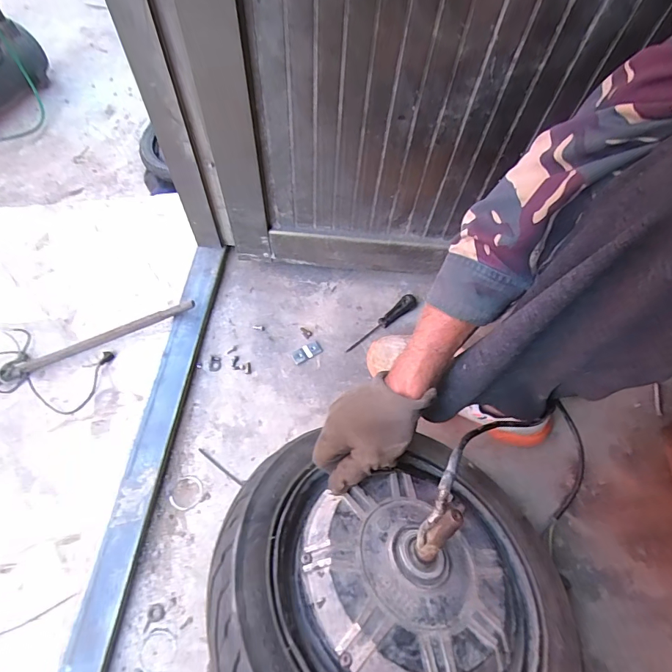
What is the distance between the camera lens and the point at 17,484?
591 mm

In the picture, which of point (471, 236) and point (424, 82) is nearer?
point (471, 236)

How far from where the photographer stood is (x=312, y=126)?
0.49 m

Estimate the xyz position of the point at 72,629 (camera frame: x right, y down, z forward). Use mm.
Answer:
(-300, 334, 470)

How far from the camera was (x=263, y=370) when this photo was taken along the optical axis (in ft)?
2.12

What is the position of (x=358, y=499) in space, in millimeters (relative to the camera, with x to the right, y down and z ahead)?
(23, 167, 423)

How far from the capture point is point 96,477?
0.58m

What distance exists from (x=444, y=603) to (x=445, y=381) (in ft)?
0.67

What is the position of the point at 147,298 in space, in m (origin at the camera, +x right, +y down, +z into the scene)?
(-0.329, -0.065, 0.719)

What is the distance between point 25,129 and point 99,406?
4.319 feet

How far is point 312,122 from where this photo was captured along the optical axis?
49.7cm

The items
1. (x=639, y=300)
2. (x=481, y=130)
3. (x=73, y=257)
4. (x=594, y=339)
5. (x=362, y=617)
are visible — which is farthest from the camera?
(x=73, y=257)

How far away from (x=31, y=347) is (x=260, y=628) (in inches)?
24.87

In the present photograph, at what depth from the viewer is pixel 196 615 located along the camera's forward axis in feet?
1.64

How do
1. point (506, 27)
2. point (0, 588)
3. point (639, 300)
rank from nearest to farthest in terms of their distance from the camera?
point (639, 300), point (506, 27), point (0, 588)

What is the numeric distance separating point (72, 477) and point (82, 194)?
3.474 feet

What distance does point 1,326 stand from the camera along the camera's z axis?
73.8 cm

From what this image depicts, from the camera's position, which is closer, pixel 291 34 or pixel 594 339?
pixel 594 339

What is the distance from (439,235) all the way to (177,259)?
0.46 meters

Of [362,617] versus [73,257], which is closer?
[362,617]

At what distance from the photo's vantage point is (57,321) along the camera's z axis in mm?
723

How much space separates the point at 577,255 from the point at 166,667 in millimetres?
599

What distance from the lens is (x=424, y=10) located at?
0.37m
